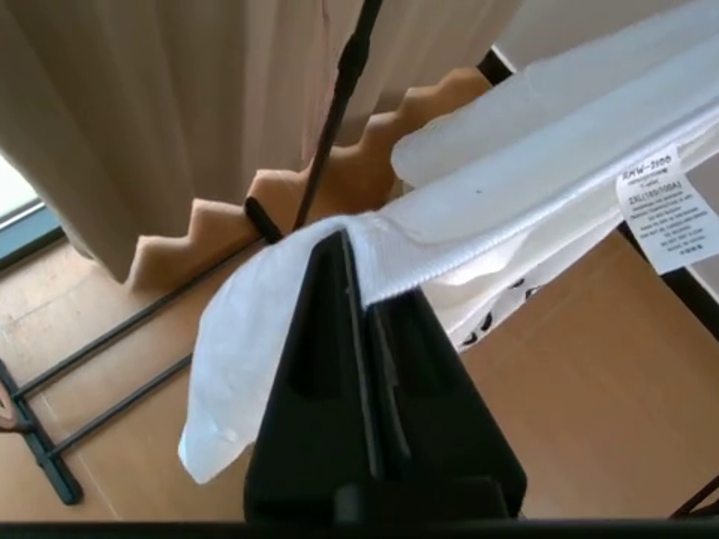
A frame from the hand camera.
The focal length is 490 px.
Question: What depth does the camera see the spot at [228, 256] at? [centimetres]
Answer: 130.0 centimetres

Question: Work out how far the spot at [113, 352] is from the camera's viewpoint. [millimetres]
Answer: 1161 millimetres

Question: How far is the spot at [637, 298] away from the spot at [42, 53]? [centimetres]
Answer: 164.9 centimetres

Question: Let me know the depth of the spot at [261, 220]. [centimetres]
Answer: 133.3 centimetres

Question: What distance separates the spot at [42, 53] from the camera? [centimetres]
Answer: 59.9 centimetres

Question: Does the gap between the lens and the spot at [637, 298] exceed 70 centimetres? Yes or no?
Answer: Yes

